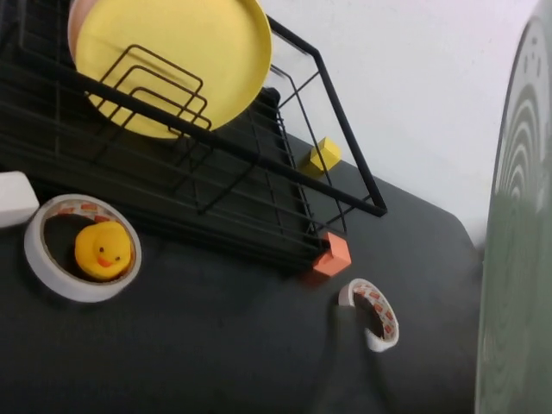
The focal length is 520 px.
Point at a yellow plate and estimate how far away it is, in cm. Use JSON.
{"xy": [217, 39], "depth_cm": 55.0}
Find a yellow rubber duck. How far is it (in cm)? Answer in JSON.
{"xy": [102, 243], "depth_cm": 43.7}
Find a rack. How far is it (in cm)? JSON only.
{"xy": [90, 157], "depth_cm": 51.9}
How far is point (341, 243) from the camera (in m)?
0.70
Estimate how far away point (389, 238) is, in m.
0.91
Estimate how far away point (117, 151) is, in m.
0.55
